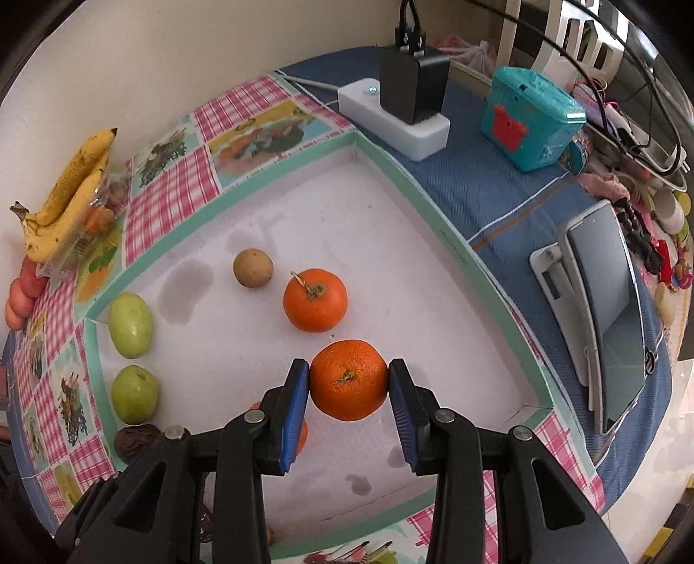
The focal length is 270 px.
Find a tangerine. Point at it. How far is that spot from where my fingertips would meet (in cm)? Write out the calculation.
Where the fingertips would meet: at (348, 371), depth ≈ 12.9 cm
Tangerine: at (348, 375), depth ≈ 11.0 cm
Forward = object depth − fingertip depth = 11.0 − 12.9 = -1.9 cm
Right of the fingertips ≈ 0.0 cm
Down from the fingertips ≈ -0.4 cm
Straight-line distance = √(forward² + right² + down²) = √((-1.9)² + 0.0² + (-0.4)²) = 1.9 cm
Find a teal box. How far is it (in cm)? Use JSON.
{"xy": [531, 118], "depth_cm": 14.0}
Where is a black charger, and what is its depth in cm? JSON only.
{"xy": [413, 73], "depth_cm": 13.2}
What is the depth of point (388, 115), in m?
0.19
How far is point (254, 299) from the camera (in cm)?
17.1
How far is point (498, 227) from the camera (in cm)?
17.3
